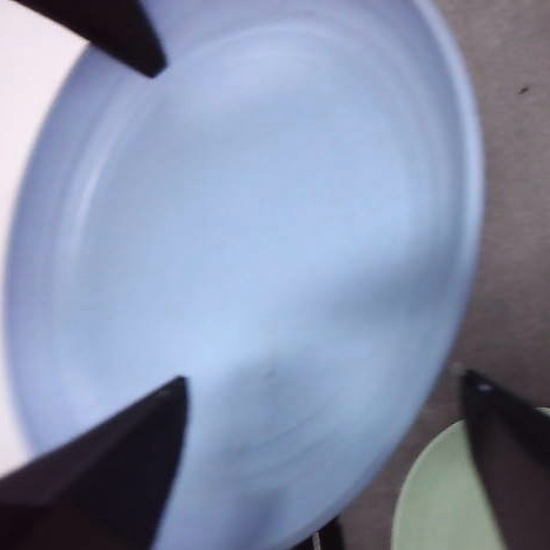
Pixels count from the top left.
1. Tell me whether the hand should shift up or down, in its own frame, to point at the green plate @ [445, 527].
Down.
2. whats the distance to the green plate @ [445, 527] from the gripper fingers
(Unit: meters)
0.253 metres.
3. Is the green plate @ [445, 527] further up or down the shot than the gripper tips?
Down.
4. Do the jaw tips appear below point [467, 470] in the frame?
No.
